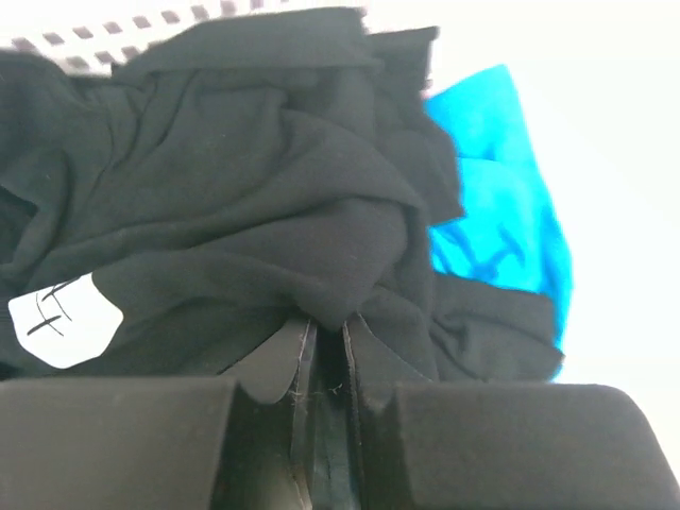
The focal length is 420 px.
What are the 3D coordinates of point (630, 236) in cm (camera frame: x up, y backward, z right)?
(1.4, -25.0, 18.1)

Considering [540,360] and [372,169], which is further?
[540,360]

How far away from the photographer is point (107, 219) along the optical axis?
5.78 inches

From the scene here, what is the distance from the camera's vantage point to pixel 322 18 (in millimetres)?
153

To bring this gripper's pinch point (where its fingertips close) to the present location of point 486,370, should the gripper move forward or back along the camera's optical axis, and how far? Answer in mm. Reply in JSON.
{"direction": "forward", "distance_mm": 32}

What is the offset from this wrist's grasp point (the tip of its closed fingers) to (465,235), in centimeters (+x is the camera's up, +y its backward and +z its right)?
(2.8, -3.5, 6.1)

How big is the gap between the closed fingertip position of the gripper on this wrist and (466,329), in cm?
7.2

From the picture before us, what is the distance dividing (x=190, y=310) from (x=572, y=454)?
0.402ft

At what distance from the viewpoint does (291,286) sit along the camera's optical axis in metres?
0.117

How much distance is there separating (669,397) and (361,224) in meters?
0.264

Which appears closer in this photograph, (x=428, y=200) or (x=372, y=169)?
(x=372, y=169)

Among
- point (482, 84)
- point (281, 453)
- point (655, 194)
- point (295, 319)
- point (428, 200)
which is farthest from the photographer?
point (655, 194)

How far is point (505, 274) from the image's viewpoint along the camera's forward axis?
0.189 m

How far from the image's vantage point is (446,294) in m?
0.190

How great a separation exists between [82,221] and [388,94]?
132 millimetres

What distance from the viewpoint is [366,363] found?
88 millimetres

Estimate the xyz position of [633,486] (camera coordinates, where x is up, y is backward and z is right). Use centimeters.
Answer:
(-1.6, -2.9, 2.1)

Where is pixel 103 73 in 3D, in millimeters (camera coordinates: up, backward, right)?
(73, -163, -90)

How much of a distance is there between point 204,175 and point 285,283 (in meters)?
0.054

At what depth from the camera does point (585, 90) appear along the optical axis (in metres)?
0.233

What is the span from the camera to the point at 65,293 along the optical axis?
139mm

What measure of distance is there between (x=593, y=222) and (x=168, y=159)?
0.767 feet

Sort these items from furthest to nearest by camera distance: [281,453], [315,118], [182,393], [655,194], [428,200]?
[655,194] → [428,200] → [315,118] → [281,453] → [182,393]

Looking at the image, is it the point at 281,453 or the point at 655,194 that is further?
the point at 655,194

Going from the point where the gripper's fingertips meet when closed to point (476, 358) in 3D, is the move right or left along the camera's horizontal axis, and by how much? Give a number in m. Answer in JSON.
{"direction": "right", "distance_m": 0.065}

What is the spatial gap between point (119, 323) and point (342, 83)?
11.4 cm

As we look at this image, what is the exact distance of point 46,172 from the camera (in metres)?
0.150
